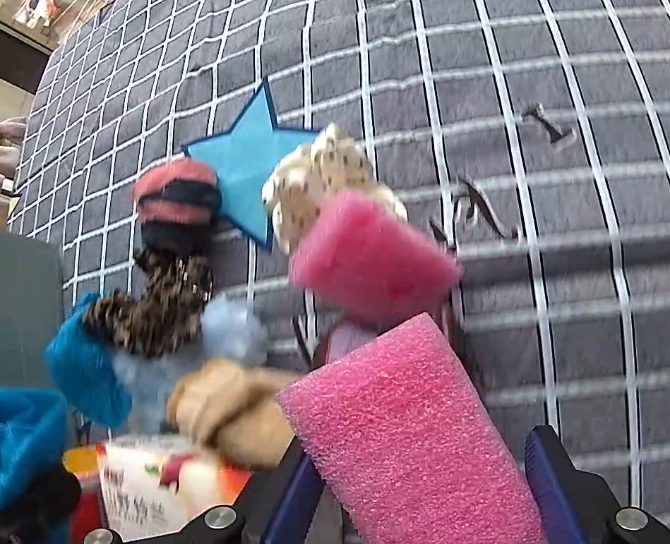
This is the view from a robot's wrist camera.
Prompt: So which is further, the pink foam block at pixel (411, 461) or the spot at (187, 348)?
Response: the spot at (187, 348)

Prompt: So which is further, the spot at (289, 200) or the spot at (143, 152)?
Response: the spot at (143, 152)

Prompt: So which is further, the spot at (328, 519) or the spot at (104, 383)?
Response: the spot at (104, 383)

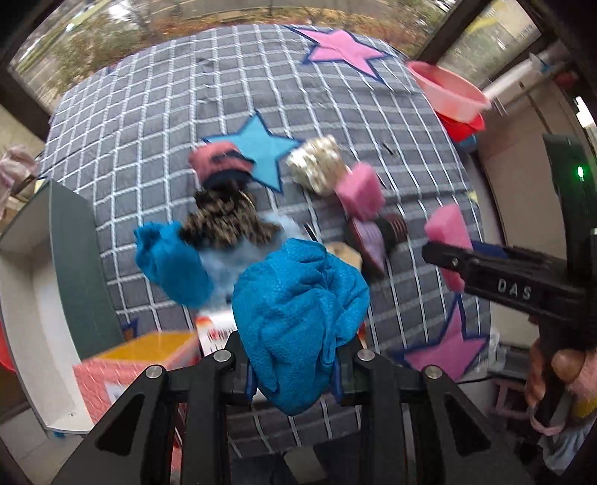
Prompt: So which is further, the checked blanket at pixel (156, 112) or the crumpled blue cloth at pixel (298, 317)?
Response: the checked blanket

Prompt: So which is further, the spot at (197, 323) or the spot at (352, 285)?
Response: the spot at (197, 323)

Prompt: So which is further, the spot at (331, 302) or the spot at (267, 132)?
Response: the spot at (267, 132)

